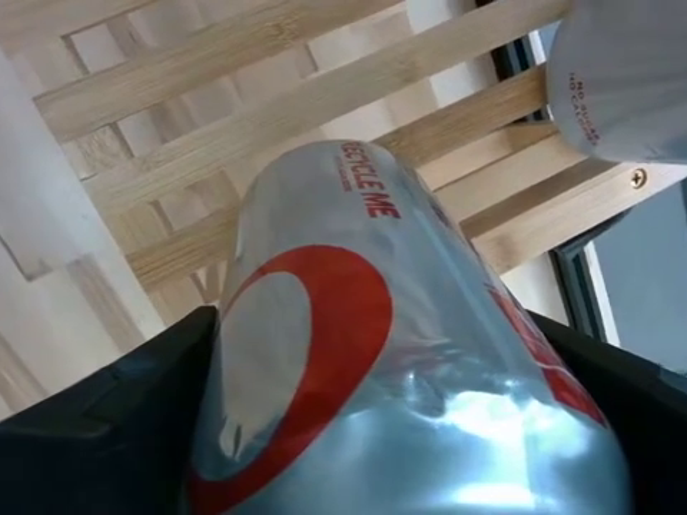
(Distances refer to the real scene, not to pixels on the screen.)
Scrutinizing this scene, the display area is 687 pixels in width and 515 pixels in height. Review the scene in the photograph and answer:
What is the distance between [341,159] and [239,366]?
0.222ft

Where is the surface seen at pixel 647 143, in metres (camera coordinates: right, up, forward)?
(0.095, 0.035, 0.145)

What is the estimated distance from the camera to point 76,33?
0.13 m

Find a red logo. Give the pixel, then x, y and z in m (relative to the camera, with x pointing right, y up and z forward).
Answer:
(352, 286), at (0.001, -0.005, 0.076)

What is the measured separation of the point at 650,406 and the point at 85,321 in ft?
1.09

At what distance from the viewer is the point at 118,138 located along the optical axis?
14.4 centimetres

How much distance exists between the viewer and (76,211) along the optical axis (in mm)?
296

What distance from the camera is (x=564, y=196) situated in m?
0.19

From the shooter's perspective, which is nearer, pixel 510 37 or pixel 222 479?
pixel 222 479

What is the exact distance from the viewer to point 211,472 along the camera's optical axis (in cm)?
6.5

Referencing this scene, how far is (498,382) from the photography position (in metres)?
0.06

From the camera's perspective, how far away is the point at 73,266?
0.30 metres

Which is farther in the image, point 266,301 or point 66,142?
point 66,142

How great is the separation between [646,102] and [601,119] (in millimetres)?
19

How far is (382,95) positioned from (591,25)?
0.07 m

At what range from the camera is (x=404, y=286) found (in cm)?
7.6

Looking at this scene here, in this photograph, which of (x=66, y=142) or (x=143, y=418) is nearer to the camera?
(x=143, y=418)

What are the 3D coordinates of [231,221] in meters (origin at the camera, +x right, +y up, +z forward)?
(-0.039, 0.013, 0.159)
